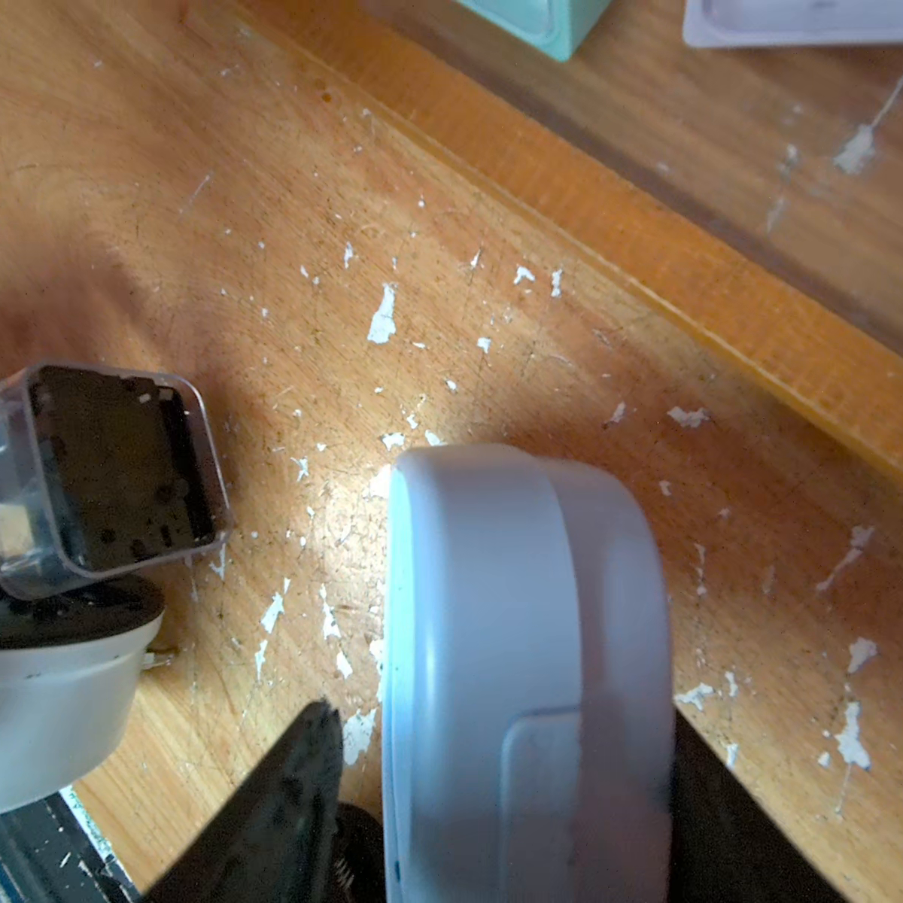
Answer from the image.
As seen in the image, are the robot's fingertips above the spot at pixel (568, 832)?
Yes.
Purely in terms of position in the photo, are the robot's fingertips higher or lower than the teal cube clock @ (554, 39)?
In the photo, the robot's fingertips appear lower than the teal cube clock @ (554, 39).
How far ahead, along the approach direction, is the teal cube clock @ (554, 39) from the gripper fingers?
3.9 in.
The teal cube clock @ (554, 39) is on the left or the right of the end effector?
Pretty sure it's right.
